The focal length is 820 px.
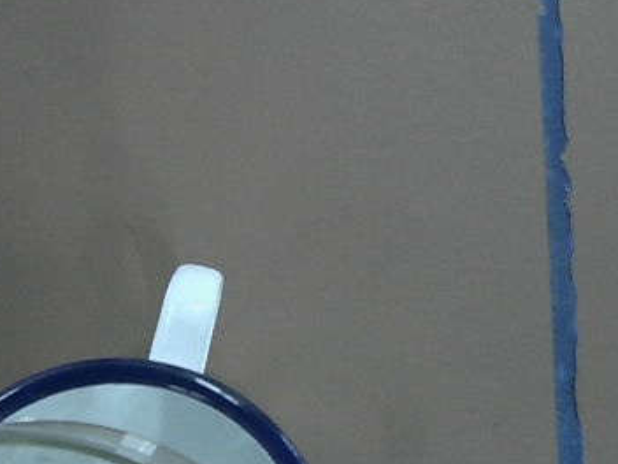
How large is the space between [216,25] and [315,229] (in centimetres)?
8.5

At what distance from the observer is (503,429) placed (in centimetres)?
30.1

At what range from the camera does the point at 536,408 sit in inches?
11.93

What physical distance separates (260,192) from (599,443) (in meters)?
0.156

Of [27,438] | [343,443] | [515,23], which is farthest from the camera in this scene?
[515,23]

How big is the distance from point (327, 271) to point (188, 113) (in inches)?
3.08

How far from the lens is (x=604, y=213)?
31.3cm

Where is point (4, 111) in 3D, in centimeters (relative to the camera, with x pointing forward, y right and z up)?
(30.0, -11.3, 4.5)

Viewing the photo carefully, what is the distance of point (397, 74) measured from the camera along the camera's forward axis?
0.313 m

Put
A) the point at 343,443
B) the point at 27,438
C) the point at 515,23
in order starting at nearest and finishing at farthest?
the point at 27,438 < the point at 343,443 < the point at 515,23

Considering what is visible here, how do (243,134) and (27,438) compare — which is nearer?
(27,438)

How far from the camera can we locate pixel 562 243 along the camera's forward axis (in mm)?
311

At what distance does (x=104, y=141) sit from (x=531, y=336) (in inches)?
6.85

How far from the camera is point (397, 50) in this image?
31.4 cm

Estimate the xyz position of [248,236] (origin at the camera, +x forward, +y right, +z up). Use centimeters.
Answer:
(30.2, -2.2, -0.2)

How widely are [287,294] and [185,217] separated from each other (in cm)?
4.7

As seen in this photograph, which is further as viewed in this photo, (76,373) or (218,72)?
(218,72)

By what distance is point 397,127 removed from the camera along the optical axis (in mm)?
311

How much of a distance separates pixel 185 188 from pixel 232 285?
0.040 m

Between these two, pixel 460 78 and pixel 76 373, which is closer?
pixel 76 373

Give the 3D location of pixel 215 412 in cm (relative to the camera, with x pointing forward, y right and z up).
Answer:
(20.7, -2.4, -4.6)

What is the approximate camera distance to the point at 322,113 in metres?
0.309

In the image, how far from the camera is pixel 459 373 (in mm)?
302
